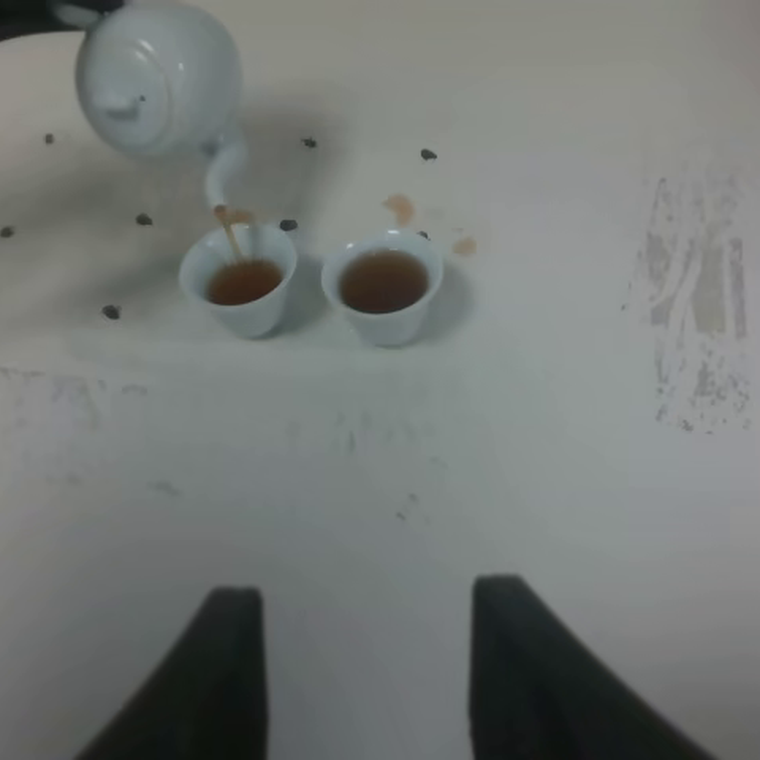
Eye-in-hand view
(1) how far should the hand go to the side and up or down to be in front of the teapot
Use centimeters. Reply in plain English.
Solution: Jog 7.1 cm to the left and 4.3 cm up.
(2) From the camera, how far is the teapot? Use centimeters. Reply in plain English.
Solution: It's roughly 39.6 cm from the lens.
